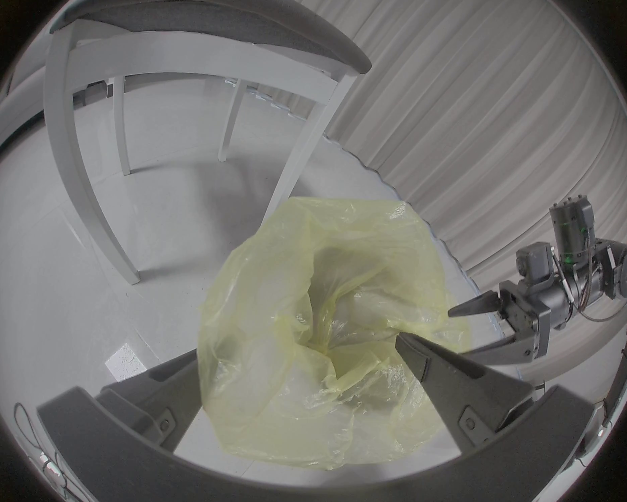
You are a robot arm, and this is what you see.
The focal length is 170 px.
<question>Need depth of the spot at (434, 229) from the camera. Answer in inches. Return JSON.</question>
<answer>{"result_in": 48.9}</answer>
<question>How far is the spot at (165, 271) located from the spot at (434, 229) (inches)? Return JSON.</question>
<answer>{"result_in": 63.9}</answer>
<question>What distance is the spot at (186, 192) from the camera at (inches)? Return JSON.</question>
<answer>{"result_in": 16.6}</answer>
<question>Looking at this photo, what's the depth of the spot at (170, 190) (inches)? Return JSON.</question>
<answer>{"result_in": 15.6}</answer>
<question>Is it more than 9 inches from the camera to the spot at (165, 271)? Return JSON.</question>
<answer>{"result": true}</answer>
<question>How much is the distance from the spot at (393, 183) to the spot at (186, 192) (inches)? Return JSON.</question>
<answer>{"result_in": 52.6}</answer>
